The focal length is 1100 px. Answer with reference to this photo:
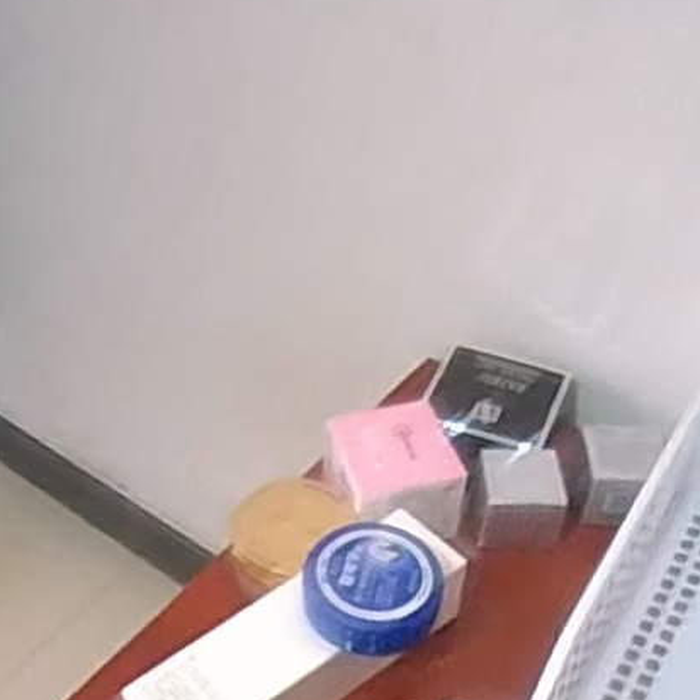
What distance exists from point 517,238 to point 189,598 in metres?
0.294

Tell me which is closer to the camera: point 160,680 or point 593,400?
point 160,680

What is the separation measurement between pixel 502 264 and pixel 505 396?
91 mm

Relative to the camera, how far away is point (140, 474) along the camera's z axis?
1113mm

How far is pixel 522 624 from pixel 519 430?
113 millimetres

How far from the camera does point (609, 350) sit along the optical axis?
28.04 inches

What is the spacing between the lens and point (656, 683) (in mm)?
588

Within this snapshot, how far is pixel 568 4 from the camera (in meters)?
0.595

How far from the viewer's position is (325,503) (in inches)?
24.37

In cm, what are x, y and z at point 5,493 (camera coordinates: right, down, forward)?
(-40.9, 17.0, 126.4)

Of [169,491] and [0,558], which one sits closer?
[169,491]

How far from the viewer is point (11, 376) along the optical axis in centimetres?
117.3

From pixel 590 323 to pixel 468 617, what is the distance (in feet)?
0.659

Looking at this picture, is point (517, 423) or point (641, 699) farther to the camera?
point (517, 423)

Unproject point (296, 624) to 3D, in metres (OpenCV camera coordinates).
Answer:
(-0.026, 0.137, 0.545)

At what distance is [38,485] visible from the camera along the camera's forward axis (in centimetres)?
126.6

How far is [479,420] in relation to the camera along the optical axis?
67.2 centimetres

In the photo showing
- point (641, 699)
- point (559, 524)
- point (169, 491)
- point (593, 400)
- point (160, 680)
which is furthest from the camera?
point (169, 491)

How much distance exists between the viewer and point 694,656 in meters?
0.600

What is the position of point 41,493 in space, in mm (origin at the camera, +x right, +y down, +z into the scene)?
(-365, 170, 1266)

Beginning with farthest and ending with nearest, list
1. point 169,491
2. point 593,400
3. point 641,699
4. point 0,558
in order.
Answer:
point 0,558 > point 169,491 > point 593,400 > point 641,699

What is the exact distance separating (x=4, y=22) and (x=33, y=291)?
0.253 meters

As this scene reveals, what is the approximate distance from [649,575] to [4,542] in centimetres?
84.4
